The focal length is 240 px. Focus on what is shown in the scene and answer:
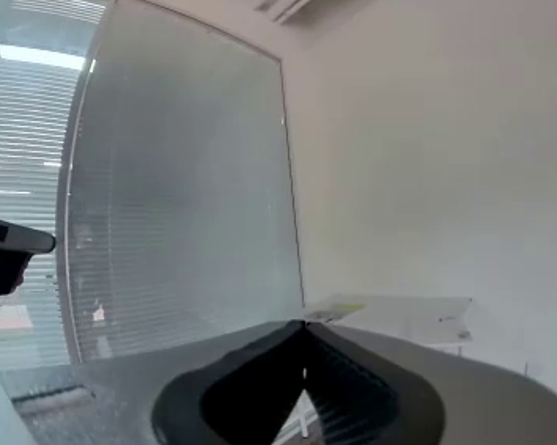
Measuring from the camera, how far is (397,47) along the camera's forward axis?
3.111 feet

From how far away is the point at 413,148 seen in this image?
0.946 m

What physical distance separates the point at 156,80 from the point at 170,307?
2.900 feet

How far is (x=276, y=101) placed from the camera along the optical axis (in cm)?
123.6

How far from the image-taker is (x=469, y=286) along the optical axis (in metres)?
0.769

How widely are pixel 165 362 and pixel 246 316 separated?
1.252ft

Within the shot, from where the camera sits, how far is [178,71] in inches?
34.87

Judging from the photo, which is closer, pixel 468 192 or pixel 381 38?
pixel 468 192

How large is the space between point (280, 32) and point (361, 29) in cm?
51.1

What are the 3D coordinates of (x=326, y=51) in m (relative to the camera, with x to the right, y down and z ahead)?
(0.297, -1.118, 1.310)

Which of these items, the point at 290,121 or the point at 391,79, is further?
the point at 290,121

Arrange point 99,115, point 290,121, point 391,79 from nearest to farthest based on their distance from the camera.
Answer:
point 99,115, point 391,79, point 290,121

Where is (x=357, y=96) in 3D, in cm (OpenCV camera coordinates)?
(43.0, -69.3, 115.8)

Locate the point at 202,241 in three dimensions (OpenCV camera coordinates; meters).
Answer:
(-0.302, 0.076, 0.927)

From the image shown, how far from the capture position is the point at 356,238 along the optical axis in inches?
47.74

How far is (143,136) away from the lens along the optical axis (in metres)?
0.799

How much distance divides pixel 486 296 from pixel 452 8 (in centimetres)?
130.9

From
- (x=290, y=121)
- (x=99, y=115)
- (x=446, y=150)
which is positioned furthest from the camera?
(x=290, y=121)

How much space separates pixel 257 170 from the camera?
3.693 feet

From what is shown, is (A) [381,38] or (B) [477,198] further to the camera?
(A) [381,38]

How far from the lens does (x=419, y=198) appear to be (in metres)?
0.939

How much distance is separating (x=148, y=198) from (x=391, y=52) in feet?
4.340

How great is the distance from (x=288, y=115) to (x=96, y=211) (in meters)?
1.042
